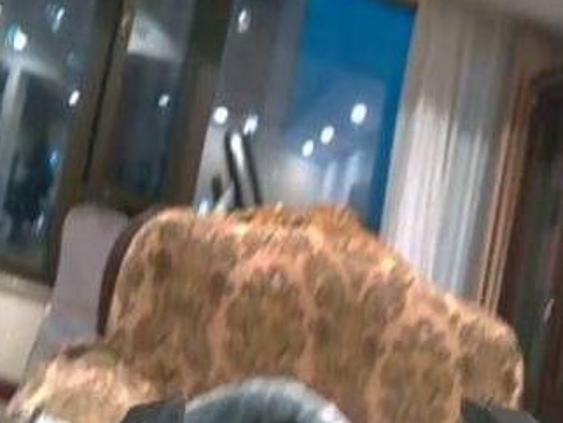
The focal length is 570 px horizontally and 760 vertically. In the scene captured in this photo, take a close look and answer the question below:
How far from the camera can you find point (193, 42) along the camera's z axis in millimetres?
3011

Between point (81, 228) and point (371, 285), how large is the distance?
1841mm

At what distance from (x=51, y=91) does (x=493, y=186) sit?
8.026ft

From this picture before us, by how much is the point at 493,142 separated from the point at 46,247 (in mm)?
2529

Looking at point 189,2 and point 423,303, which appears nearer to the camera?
point 423,303

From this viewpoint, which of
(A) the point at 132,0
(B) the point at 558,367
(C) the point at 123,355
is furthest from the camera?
(A) the point at 132,0

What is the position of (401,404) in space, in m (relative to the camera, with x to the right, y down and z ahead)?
(0.268, 0.323, 1.255)

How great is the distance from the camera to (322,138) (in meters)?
3.148

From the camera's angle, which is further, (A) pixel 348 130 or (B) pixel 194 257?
(A) pixel 348 130

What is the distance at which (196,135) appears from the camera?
3.008m

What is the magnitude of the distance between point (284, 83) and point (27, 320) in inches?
62.95

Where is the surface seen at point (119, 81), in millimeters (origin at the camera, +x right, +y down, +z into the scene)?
(-827, -500, 2930)

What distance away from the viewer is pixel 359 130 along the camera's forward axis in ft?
10.475

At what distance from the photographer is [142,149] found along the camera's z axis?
2.949 m

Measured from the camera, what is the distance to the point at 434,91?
3.299 meters

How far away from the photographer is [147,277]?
1.169 metres

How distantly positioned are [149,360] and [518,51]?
113.95 inches

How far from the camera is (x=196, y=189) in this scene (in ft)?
9.851

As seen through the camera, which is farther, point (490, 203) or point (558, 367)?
point (490, 203)

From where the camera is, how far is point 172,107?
298.3cm

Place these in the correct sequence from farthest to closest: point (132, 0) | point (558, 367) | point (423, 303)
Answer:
point (132, 0) → point (558, 367) → point (423, 303)

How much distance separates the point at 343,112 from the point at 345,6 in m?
0.447

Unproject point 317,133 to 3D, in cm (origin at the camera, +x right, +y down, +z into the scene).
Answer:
(20.0, -32.1, 314.1)
